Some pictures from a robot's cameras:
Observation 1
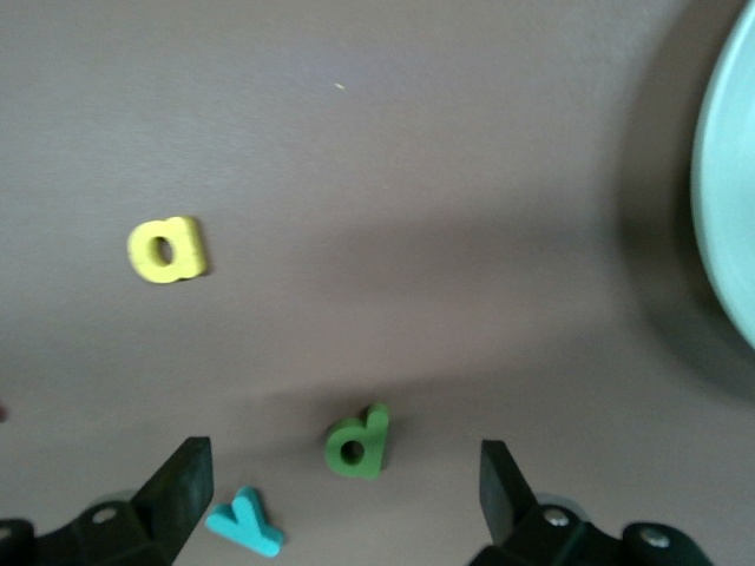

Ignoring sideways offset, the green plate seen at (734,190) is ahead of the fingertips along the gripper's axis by 10 millimeters.
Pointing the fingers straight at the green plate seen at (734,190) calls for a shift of 140 millimeters right and 93 millimeters up.
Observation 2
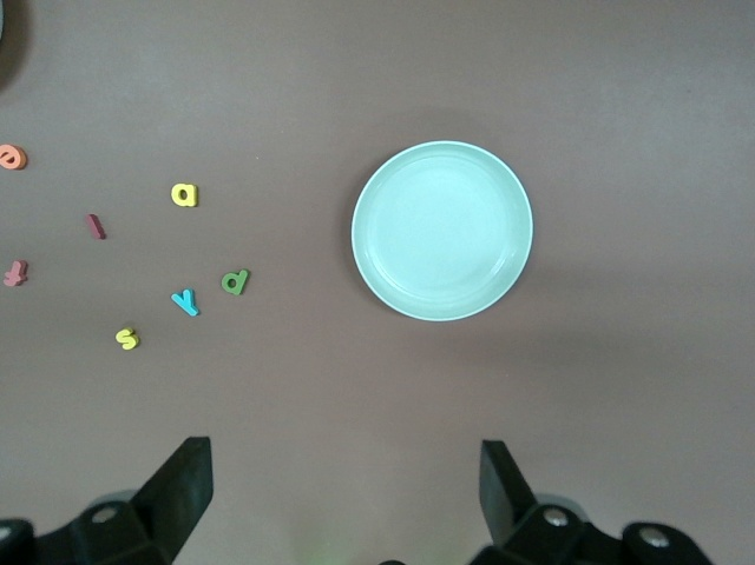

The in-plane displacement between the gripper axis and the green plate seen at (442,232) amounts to 85 millimeters right and 77 millimeters up.
